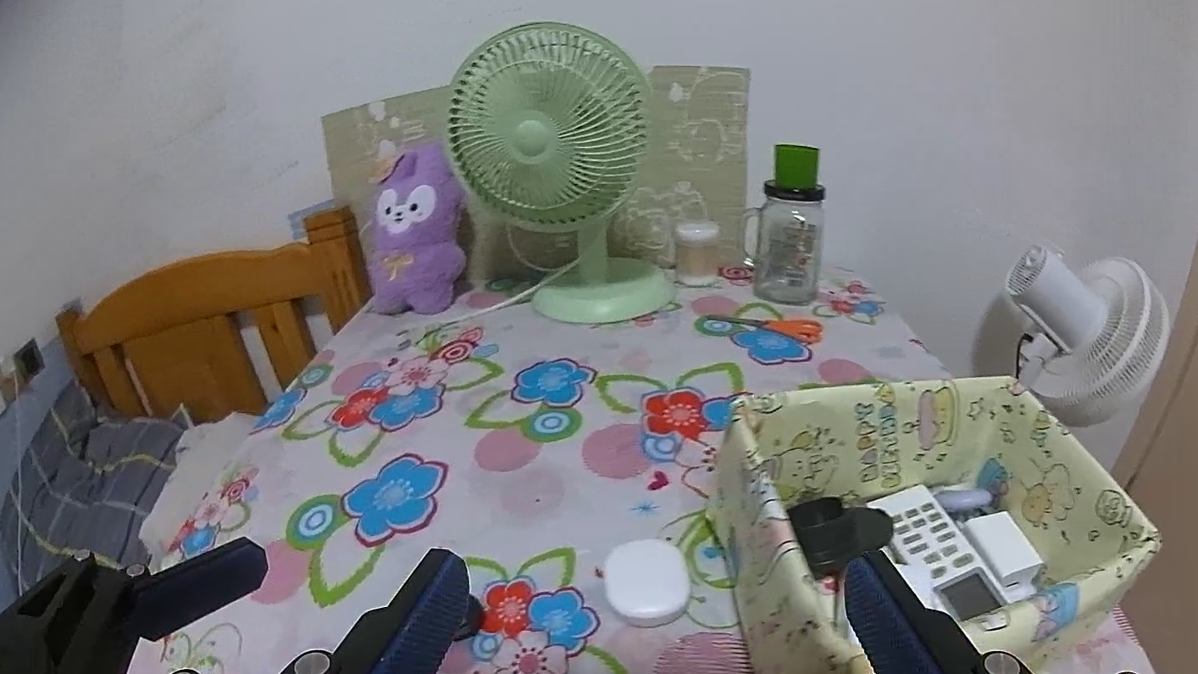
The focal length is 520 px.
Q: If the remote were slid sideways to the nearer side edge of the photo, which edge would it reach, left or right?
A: right
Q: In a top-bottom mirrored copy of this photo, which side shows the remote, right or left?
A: right
